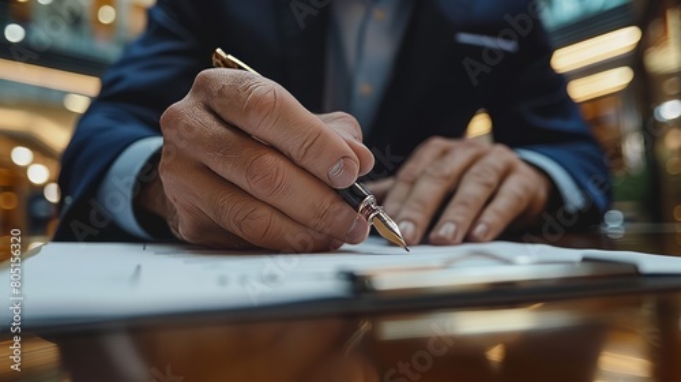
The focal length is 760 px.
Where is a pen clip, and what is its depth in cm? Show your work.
Pixel: (229, 62)
Endpoints: (213, 55), (259, 74)
Size in pixels = √((259 - 213)² + (74 - 55)²) = 50 px
True size ≈ 2.4 cm
Distance = focal length · true size / size in pixels = 760 · 2.4 / 50 = 36.5 cm
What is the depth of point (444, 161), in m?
0.511
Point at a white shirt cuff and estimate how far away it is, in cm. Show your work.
Pixel: (127, 183)
Endpoints: (117, 224), (138, 141)
Size in pixels = √((138 - 117)² + (224 - 141)²) = 86 px
True size ≈ 5.1 cm
Distance = focal length · true size / size in pixels = 760 · 5.1 / 86 = 45.1 cm
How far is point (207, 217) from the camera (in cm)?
38.1
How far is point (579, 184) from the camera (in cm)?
60.8
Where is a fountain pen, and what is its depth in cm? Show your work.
Pixel: (349, 193)
Endpoints: (215, 51), (406, 250)
Size in pixels = √((406 - 215)² + (250 - 51)²) = 276 px
True size ≈ 12.6 cm
Distance = focal length · true size / size in pixels = 760 · 12.6 / 276 = 34.7 cm
